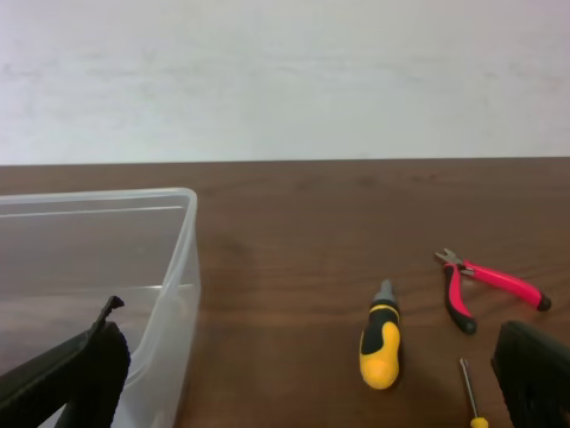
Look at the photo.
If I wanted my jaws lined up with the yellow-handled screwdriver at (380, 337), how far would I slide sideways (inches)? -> 2.0 inches right.
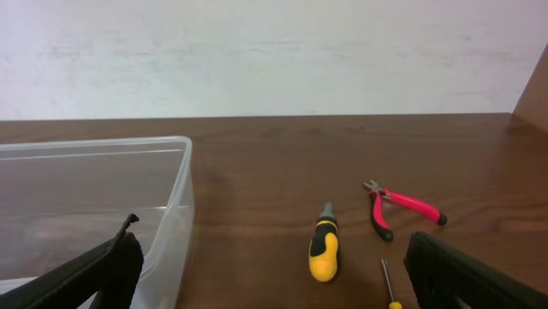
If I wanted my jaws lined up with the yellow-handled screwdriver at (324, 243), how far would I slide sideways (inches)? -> 2.0 inches right.
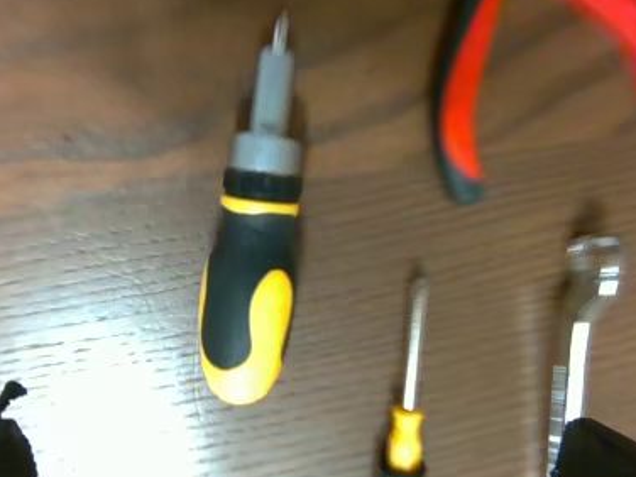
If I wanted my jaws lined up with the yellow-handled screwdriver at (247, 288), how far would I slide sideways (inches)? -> 0.5 inches left.
